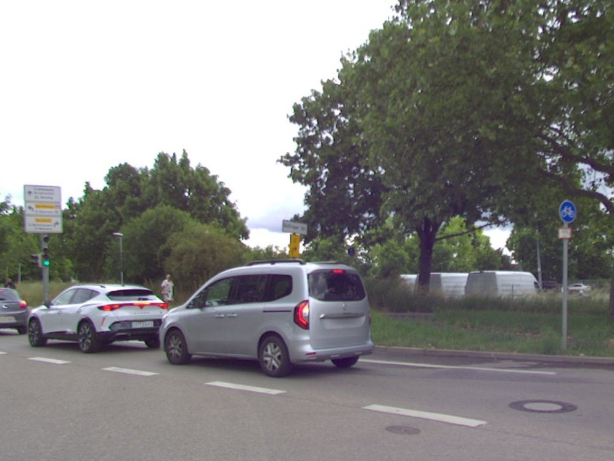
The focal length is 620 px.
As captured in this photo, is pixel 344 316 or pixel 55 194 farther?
pixel 55 194

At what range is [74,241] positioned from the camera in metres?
48.1

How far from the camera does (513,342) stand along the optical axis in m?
12.3

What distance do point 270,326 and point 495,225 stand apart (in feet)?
74.2

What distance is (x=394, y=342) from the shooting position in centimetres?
1356

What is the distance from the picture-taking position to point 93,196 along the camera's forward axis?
50.5 meters

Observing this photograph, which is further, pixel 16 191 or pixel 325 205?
pixel 16 191

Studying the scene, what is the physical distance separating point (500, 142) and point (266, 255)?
2044 centimetres

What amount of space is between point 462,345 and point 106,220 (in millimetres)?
35513

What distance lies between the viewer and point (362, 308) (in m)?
10.1

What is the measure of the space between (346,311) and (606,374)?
4255mm

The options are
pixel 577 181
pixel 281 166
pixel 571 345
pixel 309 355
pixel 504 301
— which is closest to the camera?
pixel 309 355

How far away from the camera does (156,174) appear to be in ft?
139

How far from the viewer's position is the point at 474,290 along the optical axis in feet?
96.0

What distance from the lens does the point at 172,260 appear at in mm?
33528

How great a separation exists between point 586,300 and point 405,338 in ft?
42.0

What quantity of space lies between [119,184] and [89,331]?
31.5m

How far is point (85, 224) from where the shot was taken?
45136 mm

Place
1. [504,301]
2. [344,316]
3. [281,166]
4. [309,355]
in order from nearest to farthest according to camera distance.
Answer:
[309,355], [344,316], [504,301], [281,166]

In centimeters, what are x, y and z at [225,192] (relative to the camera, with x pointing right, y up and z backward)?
(-536, 246, -4287)

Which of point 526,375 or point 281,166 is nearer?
point 526,375

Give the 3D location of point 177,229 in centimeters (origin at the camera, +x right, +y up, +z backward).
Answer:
(-704, -1, -3556)

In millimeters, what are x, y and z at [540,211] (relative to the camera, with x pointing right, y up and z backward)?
(9478, 748, -23997)
